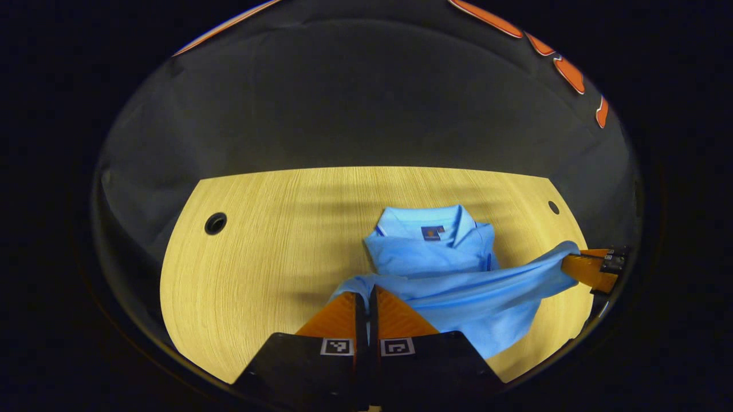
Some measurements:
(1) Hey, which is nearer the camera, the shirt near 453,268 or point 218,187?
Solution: the shirt near 453,268
